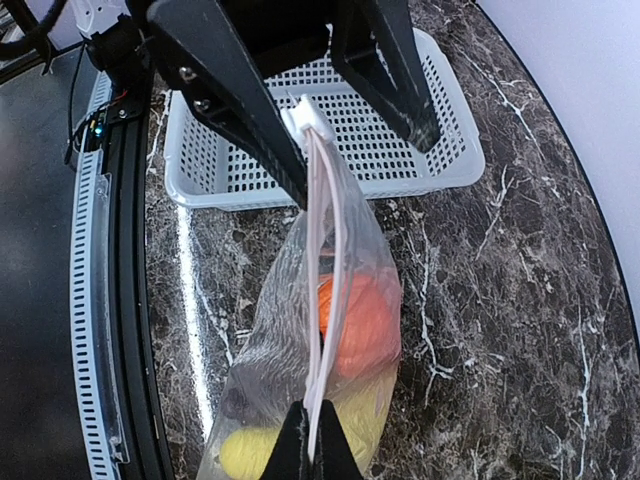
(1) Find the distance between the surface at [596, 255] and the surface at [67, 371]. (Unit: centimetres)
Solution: ~79.7 centimeters
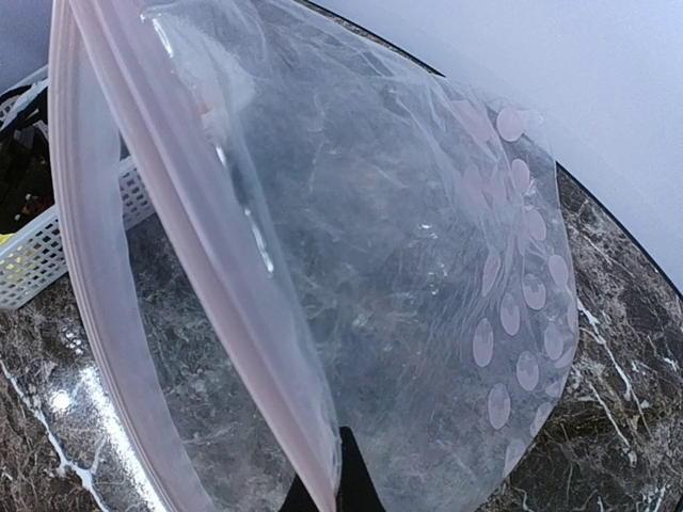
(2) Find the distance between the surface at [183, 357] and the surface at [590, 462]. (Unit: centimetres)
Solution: ~36.2 centimeters
